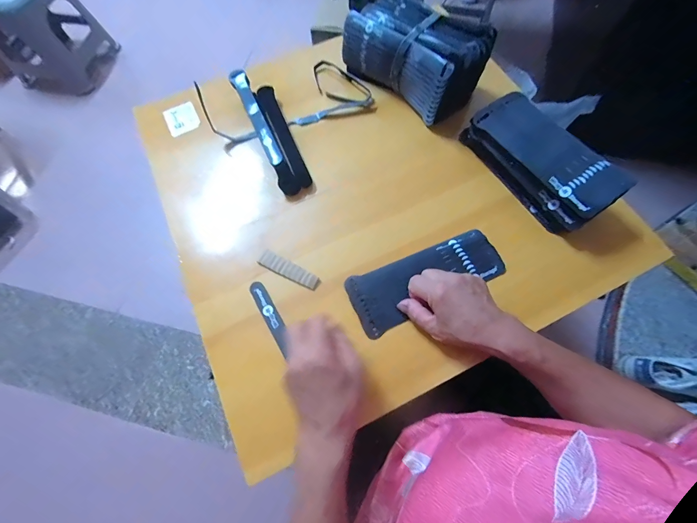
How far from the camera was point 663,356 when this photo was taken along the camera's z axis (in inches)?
29.63

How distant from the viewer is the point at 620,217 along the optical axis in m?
0.439

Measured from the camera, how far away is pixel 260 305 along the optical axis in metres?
0.406

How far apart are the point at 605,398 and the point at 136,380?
984 millimetres

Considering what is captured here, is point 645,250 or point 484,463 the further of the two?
point 645,250

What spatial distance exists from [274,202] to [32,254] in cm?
116.2

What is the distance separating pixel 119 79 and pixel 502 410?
2.389 meters

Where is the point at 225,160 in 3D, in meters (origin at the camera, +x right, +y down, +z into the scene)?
(-0.189, -0.155, 0.492)

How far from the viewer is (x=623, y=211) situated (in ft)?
1.428

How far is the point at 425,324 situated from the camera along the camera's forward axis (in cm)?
36.9

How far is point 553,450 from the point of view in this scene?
245 mm

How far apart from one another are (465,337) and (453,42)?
395 millimetres

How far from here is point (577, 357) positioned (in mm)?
341

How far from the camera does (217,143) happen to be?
0.508m

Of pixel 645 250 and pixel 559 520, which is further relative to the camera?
pixel 645 250

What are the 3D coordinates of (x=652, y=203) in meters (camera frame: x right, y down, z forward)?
(0.929, -0.176, 0.980)

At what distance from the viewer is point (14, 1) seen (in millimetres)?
1043

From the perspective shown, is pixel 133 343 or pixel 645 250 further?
pixel 133 343

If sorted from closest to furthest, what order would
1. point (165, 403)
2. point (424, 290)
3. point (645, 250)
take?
1. point (424, 290)
2. point (645, 250)
3. point (165, 403)

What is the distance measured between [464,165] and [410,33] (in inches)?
8.07

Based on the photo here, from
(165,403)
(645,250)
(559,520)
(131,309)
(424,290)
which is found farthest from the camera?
(131,309)

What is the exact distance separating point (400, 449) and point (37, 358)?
1059 millimetres

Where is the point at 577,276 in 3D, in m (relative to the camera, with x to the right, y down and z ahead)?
(0.283, 0.019, 0.397)
